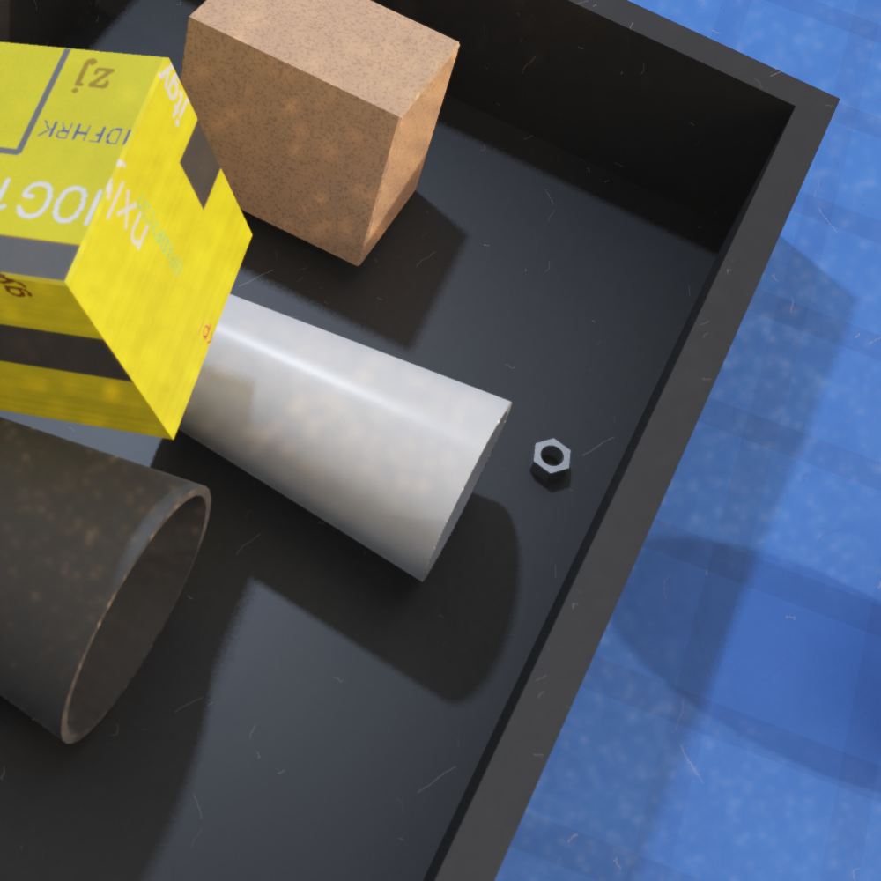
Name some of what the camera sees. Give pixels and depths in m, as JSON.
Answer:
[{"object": "cup", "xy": [344, 430], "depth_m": 0.461}, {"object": "nut", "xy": [553, 451], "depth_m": 0.535}]

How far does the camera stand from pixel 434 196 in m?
0.591

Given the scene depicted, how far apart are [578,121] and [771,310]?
0.356ft

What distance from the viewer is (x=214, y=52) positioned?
515 millimetres

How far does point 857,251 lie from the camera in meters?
0.620

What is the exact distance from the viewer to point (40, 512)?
40.5 cm

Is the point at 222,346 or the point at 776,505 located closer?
the point at 222,346

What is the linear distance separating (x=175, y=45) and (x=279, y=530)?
0.737 ft

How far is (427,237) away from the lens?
1.901 feet

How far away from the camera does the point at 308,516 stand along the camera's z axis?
1.667 ft

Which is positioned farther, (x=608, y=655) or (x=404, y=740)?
(x=608, y=655)

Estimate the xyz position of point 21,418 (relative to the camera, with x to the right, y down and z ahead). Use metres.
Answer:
(-0.143, -0.007, 0.508)

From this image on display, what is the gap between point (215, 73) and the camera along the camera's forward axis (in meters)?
0.521

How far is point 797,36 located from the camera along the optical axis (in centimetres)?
68.1

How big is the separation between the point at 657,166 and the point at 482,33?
0.088m

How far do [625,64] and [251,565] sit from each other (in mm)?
239

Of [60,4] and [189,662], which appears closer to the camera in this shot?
[189,662]

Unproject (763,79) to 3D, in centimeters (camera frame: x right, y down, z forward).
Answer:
(12.0, -13.4, 55.3)
